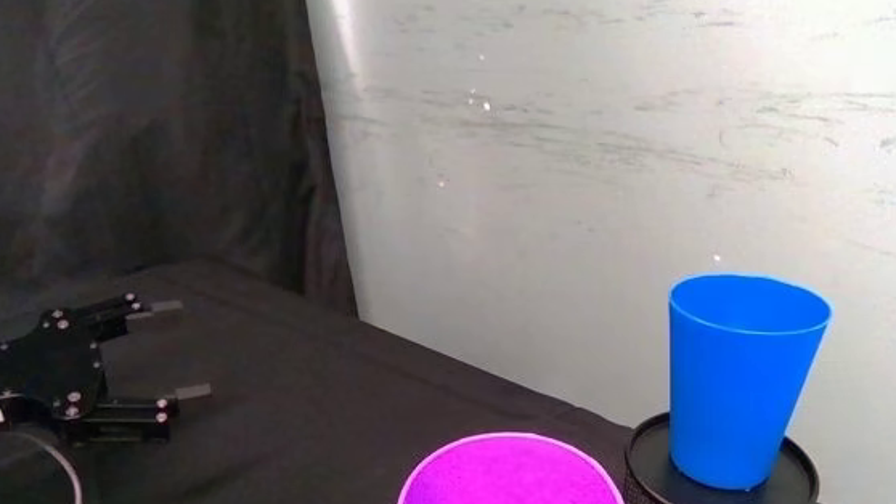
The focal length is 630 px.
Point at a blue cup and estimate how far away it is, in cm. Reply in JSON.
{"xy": [745, 334], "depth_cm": 23.9}
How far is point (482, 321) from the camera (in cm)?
98.4
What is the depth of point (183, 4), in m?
0.78
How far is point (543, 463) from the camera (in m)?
0.16
